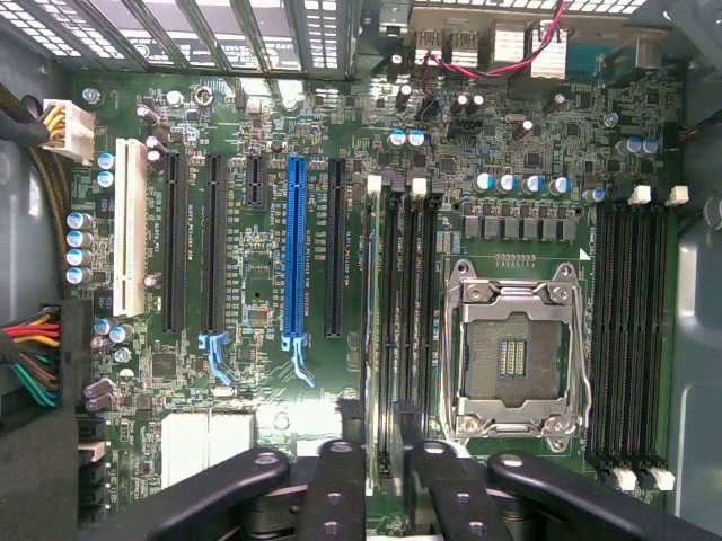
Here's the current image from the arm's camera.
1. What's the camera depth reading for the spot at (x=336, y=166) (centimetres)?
22
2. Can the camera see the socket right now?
yes
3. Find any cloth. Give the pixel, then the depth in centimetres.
not in this picture
